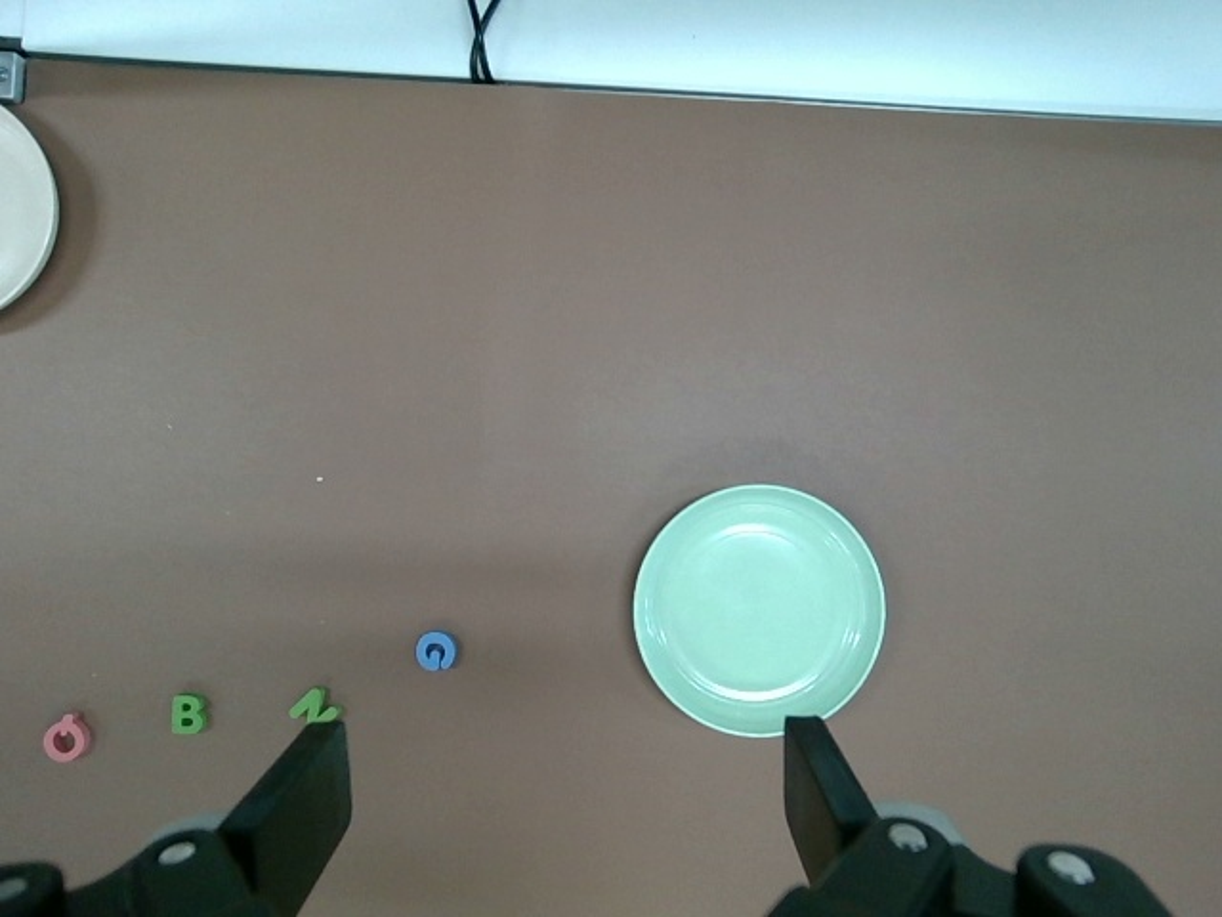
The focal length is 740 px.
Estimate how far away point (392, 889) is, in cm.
59.9
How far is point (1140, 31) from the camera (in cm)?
59.7
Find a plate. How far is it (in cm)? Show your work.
Pixel: (757, 602)
Endpoints: (634, 611), (884, 611)
Span in the image = 884 - 634 = 250 px
Actual span ≈ 19.7 cm
Distance from the camera = focal length · actual span / span in the image = 740 · 19.7 / 250 = 58.3 cm
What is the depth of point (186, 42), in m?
0.614
